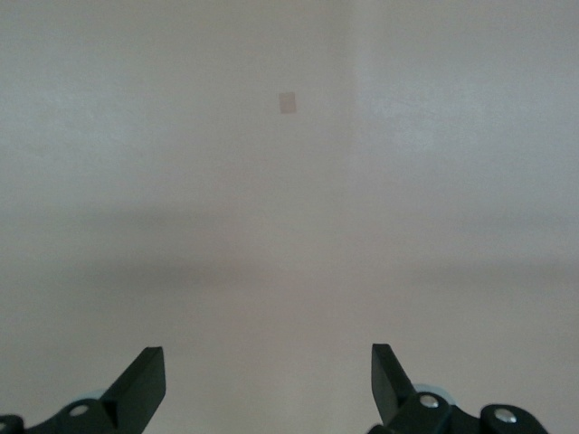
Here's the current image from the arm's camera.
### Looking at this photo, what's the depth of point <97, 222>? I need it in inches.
21.6 inches

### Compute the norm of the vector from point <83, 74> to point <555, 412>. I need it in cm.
95.8 centimeters

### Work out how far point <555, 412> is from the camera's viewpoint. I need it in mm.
621 millimeters

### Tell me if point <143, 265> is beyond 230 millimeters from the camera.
yes

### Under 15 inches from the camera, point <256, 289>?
no

